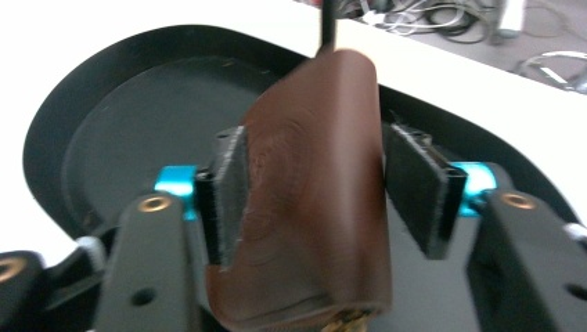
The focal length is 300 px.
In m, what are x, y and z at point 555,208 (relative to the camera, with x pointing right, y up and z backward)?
(0.113, -0.018, -0.127)

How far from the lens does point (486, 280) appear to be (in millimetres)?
72

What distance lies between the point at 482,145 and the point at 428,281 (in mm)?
70

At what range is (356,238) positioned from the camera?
0.086m

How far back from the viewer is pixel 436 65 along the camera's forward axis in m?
0.232

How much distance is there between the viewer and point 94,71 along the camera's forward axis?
202 millimetres

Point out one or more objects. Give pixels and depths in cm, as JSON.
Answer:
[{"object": "pouch", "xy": [312, 201], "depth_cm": 9.5}, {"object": "tray floor", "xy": [104, 158], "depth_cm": 19.2}]

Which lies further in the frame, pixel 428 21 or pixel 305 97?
pixel 428 21

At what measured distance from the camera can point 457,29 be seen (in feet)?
3.925

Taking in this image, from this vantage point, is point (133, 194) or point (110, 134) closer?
point (133, 194)

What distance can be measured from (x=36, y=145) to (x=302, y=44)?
0.199 metres

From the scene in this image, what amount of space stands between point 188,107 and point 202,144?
0.117 feet

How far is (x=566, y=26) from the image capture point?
1155 mm

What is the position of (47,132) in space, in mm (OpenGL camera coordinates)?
(-151, 21, -184)

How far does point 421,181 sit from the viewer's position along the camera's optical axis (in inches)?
3.37

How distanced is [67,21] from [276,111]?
30.0 cm

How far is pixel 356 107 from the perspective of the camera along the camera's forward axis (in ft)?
0.342

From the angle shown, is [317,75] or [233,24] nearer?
[317,75]
